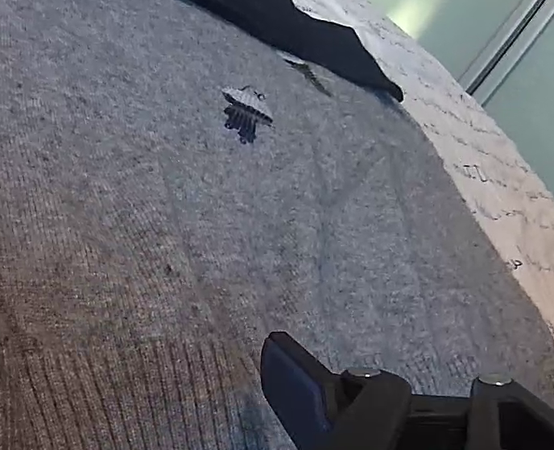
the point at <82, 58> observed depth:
27 cm.
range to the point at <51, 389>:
14 cm.
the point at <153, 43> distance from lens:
34 cm.
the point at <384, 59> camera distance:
76 cm.
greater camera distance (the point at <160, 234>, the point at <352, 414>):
The point at <160, 234>.
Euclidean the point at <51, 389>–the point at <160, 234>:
7 cm.
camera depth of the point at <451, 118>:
76 cm.
